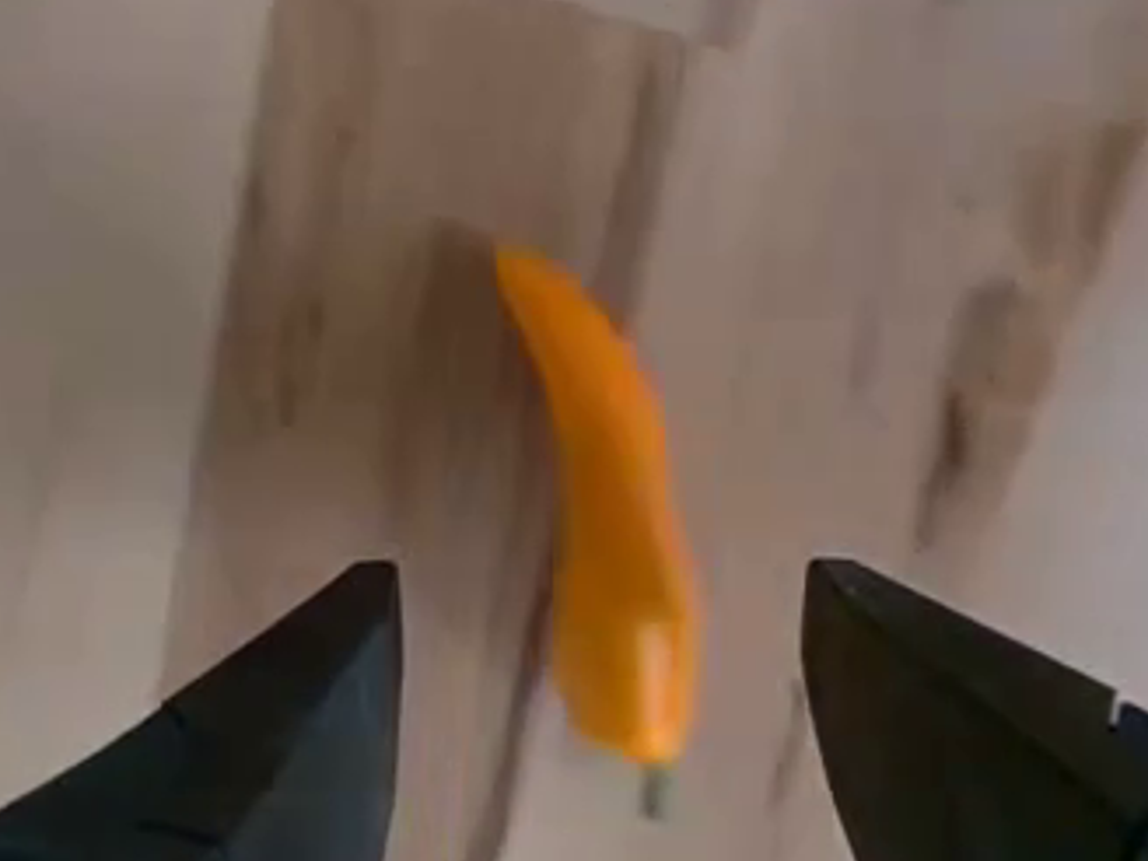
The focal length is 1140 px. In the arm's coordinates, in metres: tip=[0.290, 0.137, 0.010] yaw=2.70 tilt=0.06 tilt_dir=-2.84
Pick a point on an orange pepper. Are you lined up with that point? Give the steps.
Orange pepper: at (600, 505)
Where the gripper would land: (612, 543)
Offset right in the picture ≈ -0.001 m
Offset up in the picture ≈ 0.004 m
Picture right, in the arm's axes = (cos(yaw), sin(yaw)) = (cos(2.70), sin(2.70)) = (-0.904, 0.427)
Picture up, in the arm's axes = (-sin(yaw), cos(yaw)) = (-0.427, -0.904)
Move = offset right * picture right + offset up * picture up = -0.001 * (-0.904, 0.427) + 0.004 * (-0.427, -0.904) = (-0.001, -0.004) m
New position = tip + move = (0.290, 0.137) + (-0.001, -0.004) = (0.289, 0.133) m
Distance to move = sqrt((-0.001)^2 + (-0.004)^2) = 0.004 m
Lined up (within 0.02 m)? 0.004 < 0.02, so yes
